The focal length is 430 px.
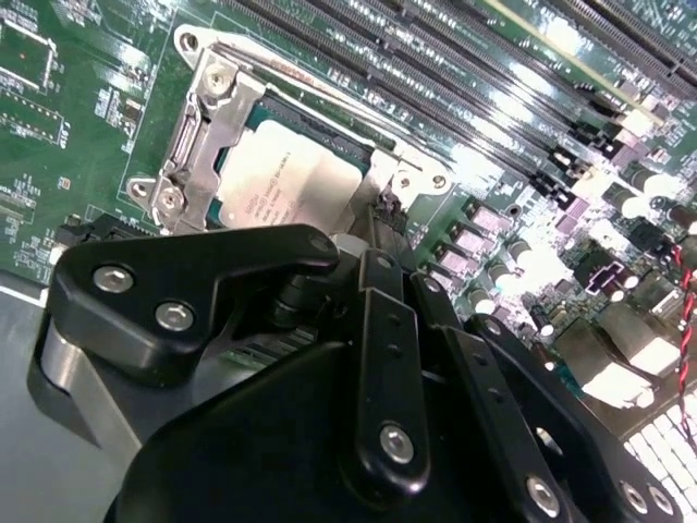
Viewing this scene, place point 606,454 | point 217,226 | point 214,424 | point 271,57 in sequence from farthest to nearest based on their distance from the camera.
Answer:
point 217,226 > point 271,57 > point 606,454 > point 214,424

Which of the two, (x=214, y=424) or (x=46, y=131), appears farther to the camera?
(x=46, y=131)

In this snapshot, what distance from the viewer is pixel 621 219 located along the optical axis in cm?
16.4

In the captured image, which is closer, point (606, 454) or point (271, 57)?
point (606, 454)

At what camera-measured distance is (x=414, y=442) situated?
0.065 meters

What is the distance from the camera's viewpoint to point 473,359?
3.61 inches

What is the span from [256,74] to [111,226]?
3.11 inches

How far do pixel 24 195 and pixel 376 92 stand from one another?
5.33 inches

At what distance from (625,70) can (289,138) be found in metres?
0.110

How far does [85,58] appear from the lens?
0.136 m

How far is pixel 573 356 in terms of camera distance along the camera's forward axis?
0.182 meters

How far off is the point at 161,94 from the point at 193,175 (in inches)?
1.10

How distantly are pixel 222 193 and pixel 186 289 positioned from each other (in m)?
0.079

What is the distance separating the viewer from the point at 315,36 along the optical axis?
13.1 cm

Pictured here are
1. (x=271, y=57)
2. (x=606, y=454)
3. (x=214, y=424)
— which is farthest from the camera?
(x=271, y=57)

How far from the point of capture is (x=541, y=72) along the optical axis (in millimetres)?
136

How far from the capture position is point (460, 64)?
135 mm

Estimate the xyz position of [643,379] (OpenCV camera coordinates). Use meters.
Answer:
(0.116, 0.047, 0.167)

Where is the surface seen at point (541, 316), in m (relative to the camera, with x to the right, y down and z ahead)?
(0.082, 0.024, 0.182)

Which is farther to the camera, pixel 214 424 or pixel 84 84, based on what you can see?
pixel 84 84

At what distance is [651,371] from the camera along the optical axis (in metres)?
0.166

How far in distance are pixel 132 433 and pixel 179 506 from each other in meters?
0.018

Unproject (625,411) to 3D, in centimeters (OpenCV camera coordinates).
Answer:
(11.6, 6.3, 17.8)
